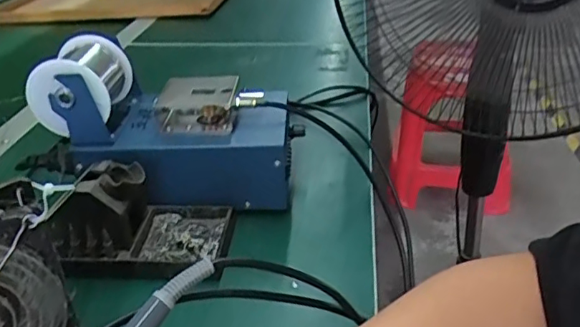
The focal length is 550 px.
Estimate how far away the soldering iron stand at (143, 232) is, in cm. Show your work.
Edge pixels: (52, 216), (234, 224)
True span ≈ 14.3 cm
Span in pixels = √((234 - 52)² + (224 - 216)²) = 182 px
Distance from the camera = focal length × true span / span in pixels = 550 × 14.3 / 182 = 43.2 cm
